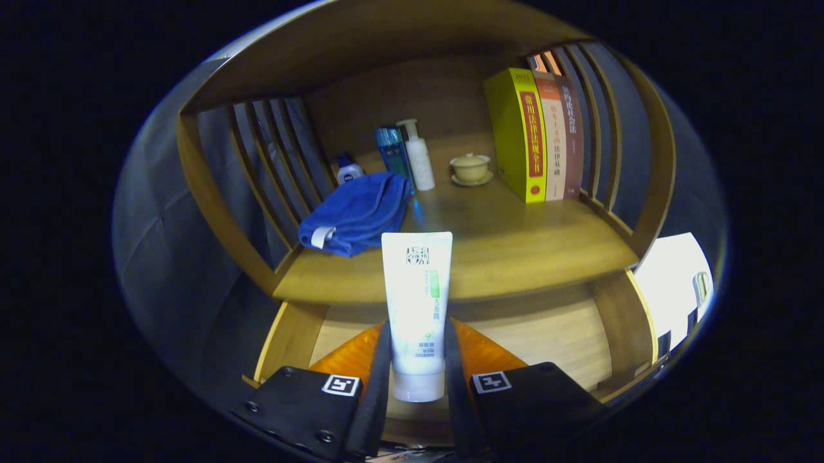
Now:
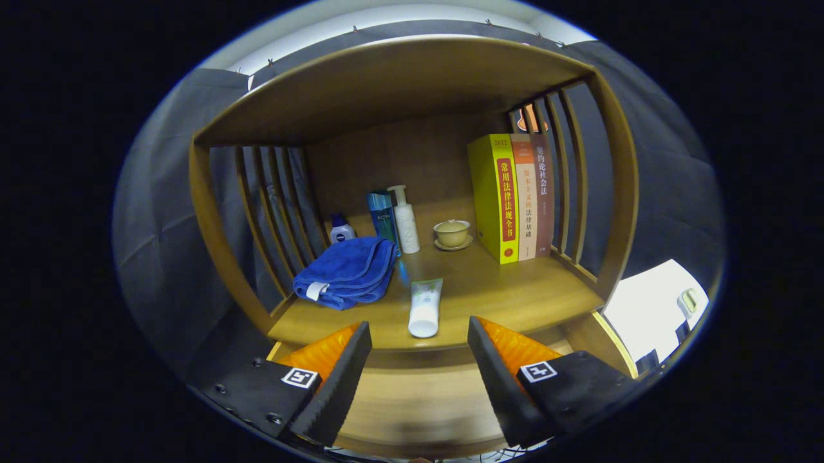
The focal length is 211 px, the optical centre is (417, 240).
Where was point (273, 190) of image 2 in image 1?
[273, 143]
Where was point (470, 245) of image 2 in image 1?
[491, 181]
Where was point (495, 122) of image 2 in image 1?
[511, 63]
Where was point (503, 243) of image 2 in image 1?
[530, 179]
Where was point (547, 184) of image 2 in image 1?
[576, 123]
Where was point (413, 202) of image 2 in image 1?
[426, 137]
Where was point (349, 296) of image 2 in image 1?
[357, 239]
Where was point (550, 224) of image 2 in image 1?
[578, 165]
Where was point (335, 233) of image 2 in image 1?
[342, 173]
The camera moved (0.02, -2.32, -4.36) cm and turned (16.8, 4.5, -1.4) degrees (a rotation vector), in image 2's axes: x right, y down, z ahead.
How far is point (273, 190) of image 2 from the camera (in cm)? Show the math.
In image 1: (273, 143)
Lens distortion: too large to triangulate
Depth by eye ≈ 39.9 cm
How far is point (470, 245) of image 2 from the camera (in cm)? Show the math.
In image 1: (491, 181)
Lens distortion: too large to triangulate
Depth by eye ≈ 54.7 cm
